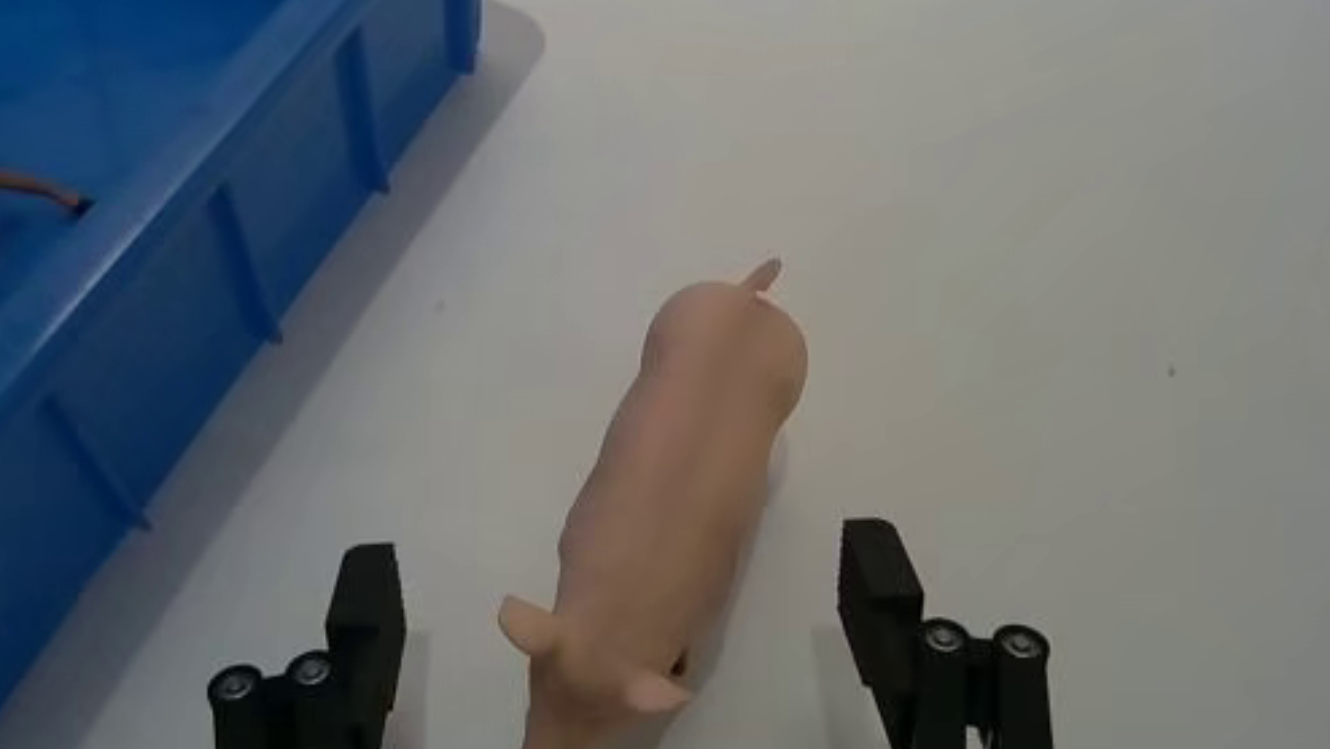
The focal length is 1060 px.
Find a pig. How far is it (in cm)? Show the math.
Position in the image: (663, 518)
Edges: (577, 496), (738, 558)
Size in pixels = √((738 - 577)² + (558 - 496)²) = 173 px
True size ≈ 2.8 cm
Distance from the camera = focal length × true size / size in pixels = 1060 × 2.8 / 173 = 17.2 cm
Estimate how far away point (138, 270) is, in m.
0.161
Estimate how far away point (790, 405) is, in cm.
18.6
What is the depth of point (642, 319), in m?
0.243
